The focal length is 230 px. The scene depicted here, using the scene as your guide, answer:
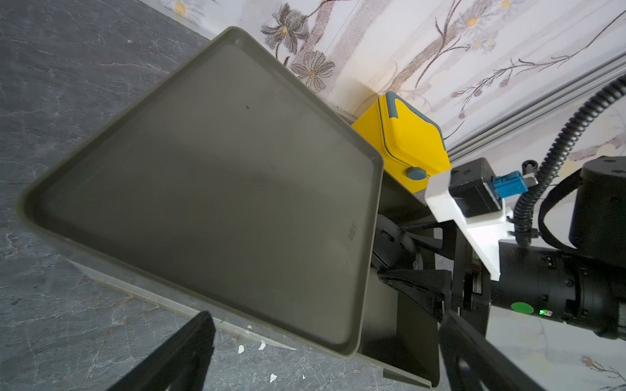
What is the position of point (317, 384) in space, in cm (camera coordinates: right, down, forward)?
(0.8, 26.5, 35.0)

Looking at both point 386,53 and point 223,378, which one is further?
point 386,53

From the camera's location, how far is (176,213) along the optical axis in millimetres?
140

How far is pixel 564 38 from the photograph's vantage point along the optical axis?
1.690ft

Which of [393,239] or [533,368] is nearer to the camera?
[393,239]

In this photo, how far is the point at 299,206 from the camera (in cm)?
18.9

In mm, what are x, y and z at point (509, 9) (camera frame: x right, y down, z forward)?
(419, -372, 466)

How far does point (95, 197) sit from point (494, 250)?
0.261 metres

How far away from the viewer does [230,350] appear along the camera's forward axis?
1.004 feet

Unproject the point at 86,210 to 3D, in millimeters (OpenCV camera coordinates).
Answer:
(-111, 7, 119)

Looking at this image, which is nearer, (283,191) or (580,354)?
(283,191)

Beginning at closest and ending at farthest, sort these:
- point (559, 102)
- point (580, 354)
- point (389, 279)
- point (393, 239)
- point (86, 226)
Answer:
point (86, 226)
point (389, 279)
point (393, 239)
point (580, 354)
point (559, 102)

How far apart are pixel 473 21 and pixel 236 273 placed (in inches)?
26.24

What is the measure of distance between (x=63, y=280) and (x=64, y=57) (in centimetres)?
27.1

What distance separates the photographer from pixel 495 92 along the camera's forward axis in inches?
25.52

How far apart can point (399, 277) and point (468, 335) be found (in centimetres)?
15.6

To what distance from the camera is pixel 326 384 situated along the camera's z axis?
0.358m

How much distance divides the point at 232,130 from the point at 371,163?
0.152m

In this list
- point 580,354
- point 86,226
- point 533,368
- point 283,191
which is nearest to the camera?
point 86,226

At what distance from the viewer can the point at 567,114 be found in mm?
617

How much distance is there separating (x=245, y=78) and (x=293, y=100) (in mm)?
48

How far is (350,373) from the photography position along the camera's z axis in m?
0.385

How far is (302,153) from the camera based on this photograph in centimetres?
21.1
